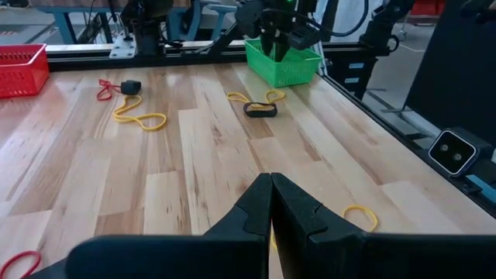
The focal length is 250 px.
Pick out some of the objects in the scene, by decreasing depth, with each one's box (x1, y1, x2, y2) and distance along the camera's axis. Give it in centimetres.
1. yellow cord: [227, 89, 286, 108], 46.5 cm
2. red cord: [96, 79, 120, 101], 44.6 cm
3. black plug: [121, 80, 141, 95], 43.6 cm
4. red plastic basket: [0, 44, 49, 98], 39.6 cm
5. yellow cord: [113, 95, 167, 131], 39.4 cm

